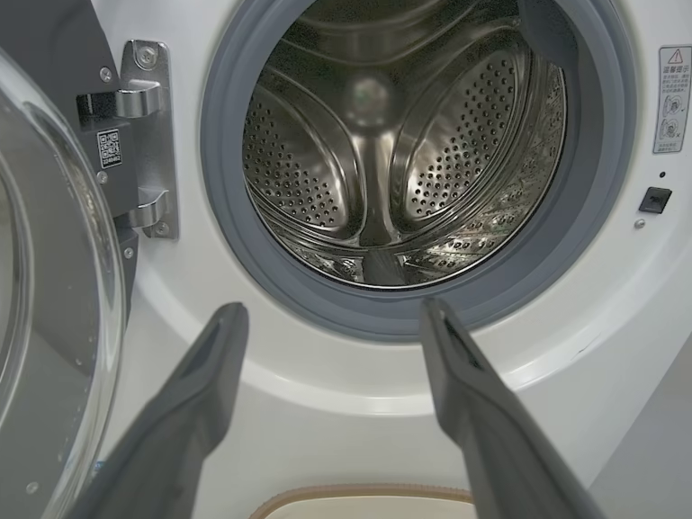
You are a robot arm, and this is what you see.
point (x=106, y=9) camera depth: 9.2 in.
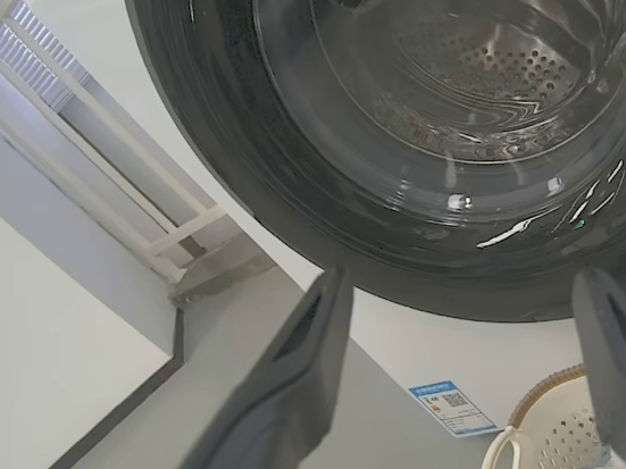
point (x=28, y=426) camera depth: 64.7 in.
